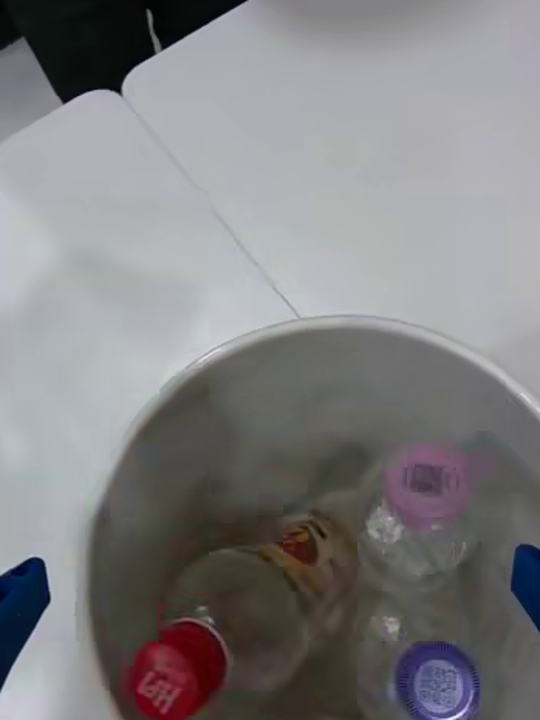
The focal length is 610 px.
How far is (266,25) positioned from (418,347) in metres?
0.580

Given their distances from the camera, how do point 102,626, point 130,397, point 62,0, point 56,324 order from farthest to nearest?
point 62,0 > point 56,324 > point 130,397 > point 102,626

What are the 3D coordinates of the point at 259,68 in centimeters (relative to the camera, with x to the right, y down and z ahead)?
(-1.2, -31.5, 67.7)

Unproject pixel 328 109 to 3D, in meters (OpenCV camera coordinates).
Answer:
(0.061, -0.257, 0.639)

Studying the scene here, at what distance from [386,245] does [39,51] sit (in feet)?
2.075

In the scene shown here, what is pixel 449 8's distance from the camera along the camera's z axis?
26.76 inches

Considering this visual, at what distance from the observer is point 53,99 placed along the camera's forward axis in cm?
188.2

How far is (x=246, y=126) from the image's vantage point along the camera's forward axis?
0.644m

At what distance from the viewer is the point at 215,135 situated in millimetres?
643

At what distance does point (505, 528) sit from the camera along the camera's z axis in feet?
0.960

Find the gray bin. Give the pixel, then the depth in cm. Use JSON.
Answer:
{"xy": [347, 333], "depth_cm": 27.2}

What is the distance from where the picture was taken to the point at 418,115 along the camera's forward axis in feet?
2.034

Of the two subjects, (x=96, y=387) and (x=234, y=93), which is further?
(x=234, y=93)

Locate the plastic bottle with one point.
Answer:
(231,626)

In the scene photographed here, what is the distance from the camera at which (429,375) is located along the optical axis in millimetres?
277

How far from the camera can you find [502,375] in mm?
248

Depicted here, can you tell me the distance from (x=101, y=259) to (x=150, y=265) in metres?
0.052

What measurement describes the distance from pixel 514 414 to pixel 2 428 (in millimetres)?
439

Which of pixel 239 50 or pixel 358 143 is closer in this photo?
pixel 358 143
